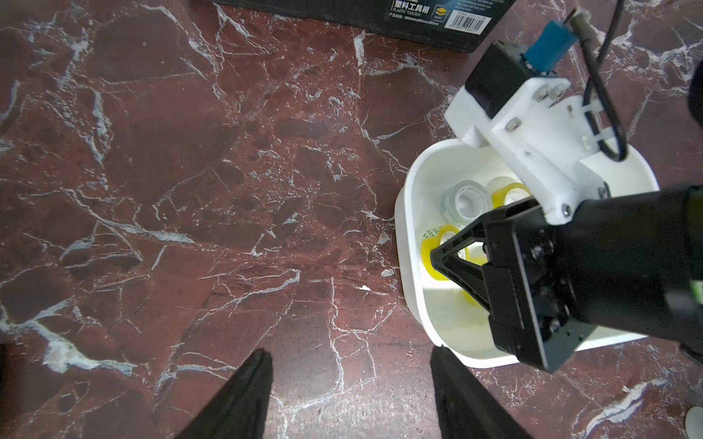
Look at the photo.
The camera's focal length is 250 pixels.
**How far off is the table seen at x=190, y=189 from whoever took this picture in cm? Number only.**
22.8

**How far off is the spot at pixel x=88, y=26 from whoever took this picture in cm? Number only.**
23.8

**How far off is the spot at pixel x=487, y=379 from whoever took this picture in cm? Number only.**
24.1

**How far off is the spot at pixel x=567, y=287 from whoever took this picture in cm? Number only.**
11.2

**How far off is the spot at pixel x=588, y=352 from whoever took this picture in cm? Number only.**
26.2

